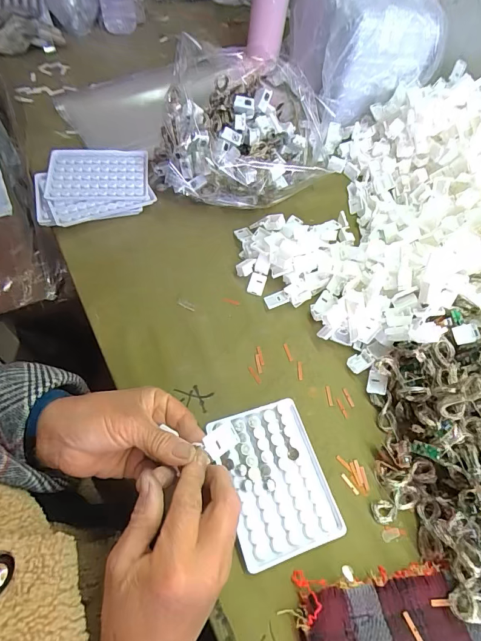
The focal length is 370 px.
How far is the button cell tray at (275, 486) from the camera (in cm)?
34.3
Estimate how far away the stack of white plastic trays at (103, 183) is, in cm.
49.7
